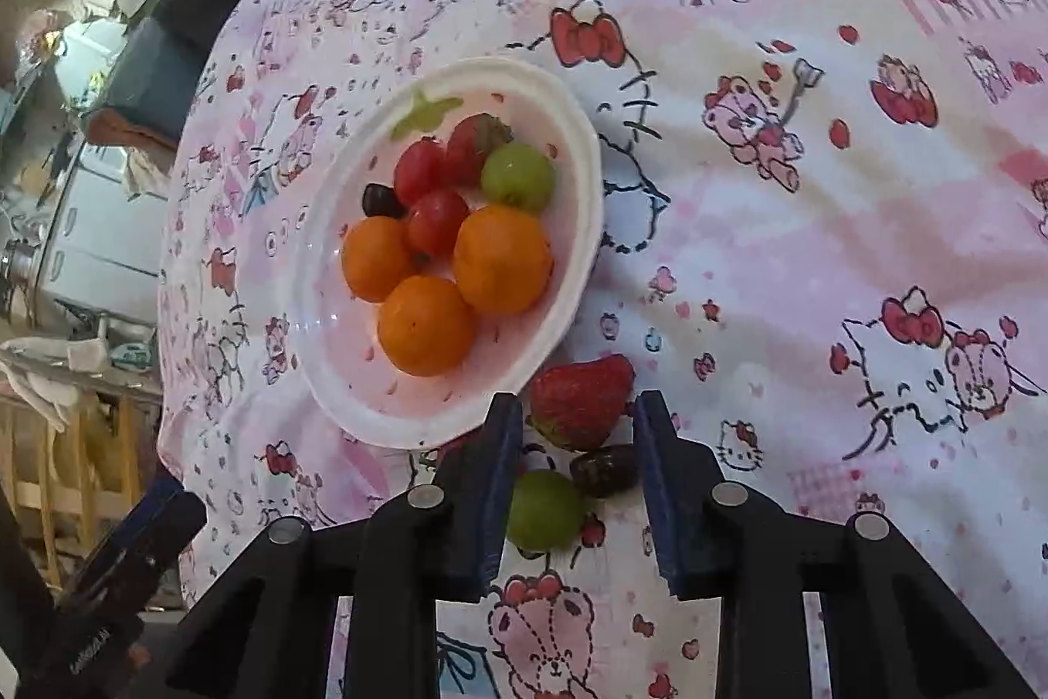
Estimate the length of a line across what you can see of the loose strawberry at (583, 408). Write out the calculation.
Physical span ≈ 3.1 cm
Edges: (575, 363), (592, 450)
Span in pixels = √((592 − 575)² + (450 − 363)²) = 89 px
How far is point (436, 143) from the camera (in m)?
0.239
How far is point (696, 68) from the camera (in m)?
0.173
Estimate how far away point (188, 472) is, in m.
0.257
